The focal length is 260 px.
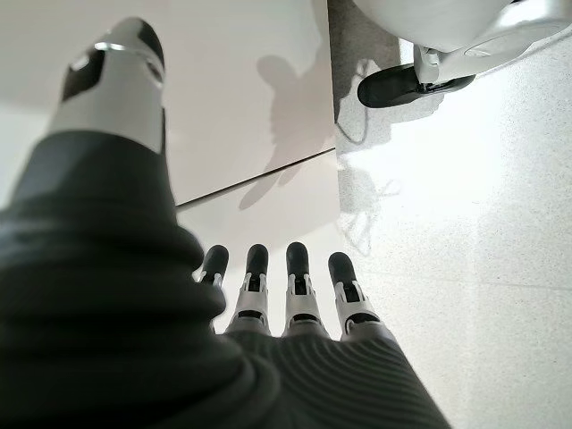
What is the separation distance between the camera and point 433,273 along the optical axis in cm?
58.0

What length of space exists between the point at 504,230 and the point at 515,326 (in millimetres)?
202

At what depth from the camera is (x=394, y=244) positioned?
0.60 m

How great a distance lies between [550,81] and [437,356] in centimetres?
58.6

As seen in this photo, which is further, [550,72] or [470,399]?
[470,399]

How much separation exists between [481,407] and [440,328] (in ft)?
0.67

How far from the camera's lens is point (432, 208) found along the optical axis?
55.4 centimetres

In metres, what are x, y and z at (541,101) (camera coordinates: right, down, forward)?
(0.478, -0.198, 0.438)

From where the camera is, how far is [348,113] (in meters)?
0.58

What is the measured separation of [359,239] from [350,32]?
44.0 cm

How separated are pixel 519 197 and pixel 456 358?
1.223ft

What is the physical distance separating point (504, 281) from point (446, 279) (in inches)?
3.88

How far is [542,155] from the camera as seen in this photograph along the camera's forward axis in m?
0.46

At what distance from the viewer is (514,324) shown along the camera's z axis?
1.713 ft

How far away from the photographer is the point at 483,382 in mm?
568

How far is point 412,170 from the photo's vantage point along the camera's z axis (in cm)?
55.4

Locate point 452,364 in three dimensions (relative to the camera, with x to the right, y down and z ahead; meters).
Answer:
(0.431, 0.336, 0.594)

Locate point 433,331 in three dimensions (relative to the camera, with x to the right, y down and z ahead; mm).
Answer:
(391, 262, 601)

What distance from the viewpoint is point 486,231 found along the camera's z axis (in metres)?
0.52
